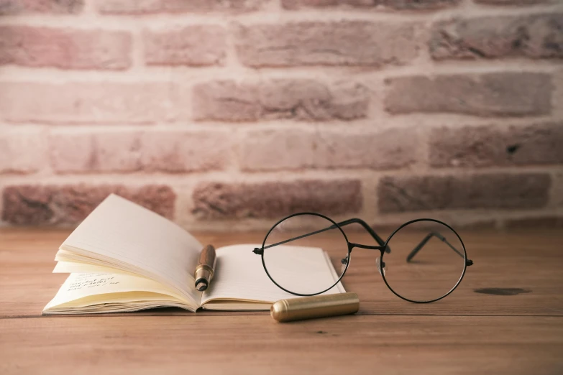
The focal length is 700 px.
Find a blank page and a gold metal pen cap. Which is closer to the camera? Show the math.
Blank page: pixel (138, 243), depth: about 47.6 cm
Gold metal pen cap: pixel (315, 307), depth: about 43.2 cm
Depths: 43.2 < 47.6
Closer to the camera: gold metal pen cap
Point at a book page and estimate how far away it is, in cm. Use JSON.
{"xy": [111, 292], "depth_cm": 44.0}
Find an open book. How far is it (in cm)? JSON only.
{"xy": [162, 268], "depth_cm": 45.7}
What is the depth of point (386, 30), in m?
0.640
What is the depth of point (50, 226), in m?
0.660
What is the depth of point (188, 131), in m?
0.650
